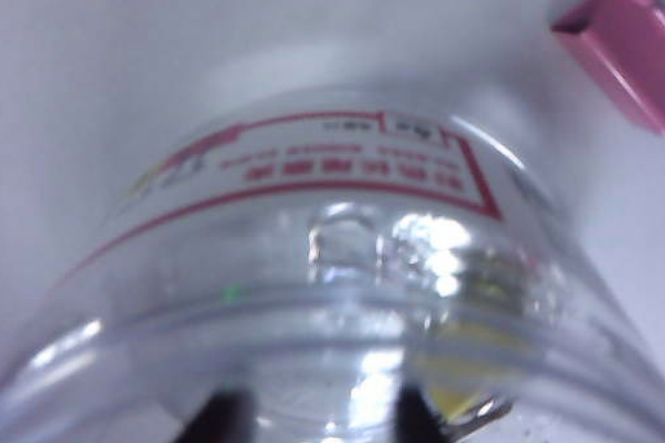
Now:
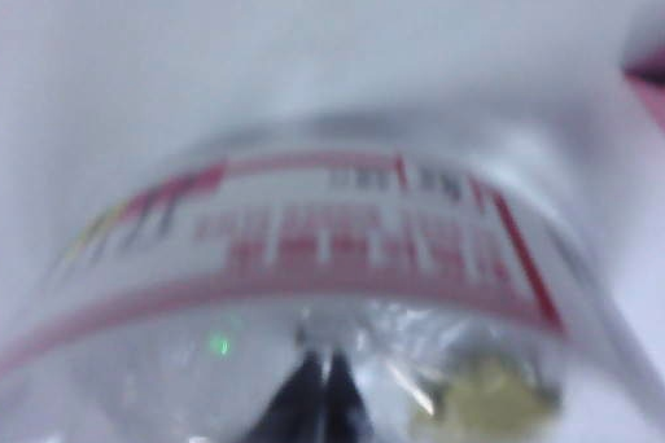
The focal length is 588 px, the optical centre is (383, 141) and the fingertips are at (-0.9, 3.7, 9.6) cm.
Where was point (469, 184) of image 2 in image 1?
[438, 129]
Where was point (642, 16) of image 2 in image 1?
out of view
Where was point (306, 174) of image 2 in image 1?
[305, 124]
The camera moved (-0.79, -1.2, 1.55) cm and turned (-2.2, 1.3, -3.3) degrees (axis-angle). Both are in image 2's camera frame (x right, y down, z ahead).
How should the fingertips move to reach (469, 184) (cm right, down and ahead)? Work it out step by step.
Match in image 1: (438, 129)
Lens distortion: small
Without the rotation = (438, 129) rotated by (2.2, -1.3, 3.3) degrees = (426, 109)
Disparity in y = 109 - 184 = -75 px
Pixels from centre = 109 - 141 = -32 px
Depth = (focal length * move down - pixels from centre * move ahead) / disparity = (588 * (-1.2) - (-32) * 1.55) / (-75) = (-705.6 - (-49.6)) / (-75) = -656 / (-75) = 8.7 cm
Right of the camera = (x - centre x) * depth / focal length = (469 - 383) * 8.7 / 588 = 1.3 cm
Down from the camera = (y - centre y) * depth / focal length = (184 - 141) * 8.7 / 588 = 0.6 cm
From the fingertips = (right, down, depth) - fingertips = (1.3, 0.6, 8.7) - (-0.9, 3.7, 9.6) = (2.2, -3.1, -0.9) cm
Between the fingers? no
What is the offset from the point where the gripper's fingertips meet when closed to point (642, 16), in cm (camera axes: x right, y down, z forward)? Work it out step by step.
Match in image 1: out of view, so can't triangulate
Depth ~ 8.7 cm
Right of the camera = (x - centre x) * depth / focal length = (642 - 383) * 8.7 / 588 = 3.8 cm
Down from the camera = (y - centre y) * depth / focal length = (16 - 141) * 8.7 / 588 = -1.8 cm
From the fingertips = (right, down, depth) - fingertips = (3.8, -1.8, 8.7) - (-0.9, 3.7, 9.6) = (4.7, -5.5, -0.9) cm
Between the fingers? no
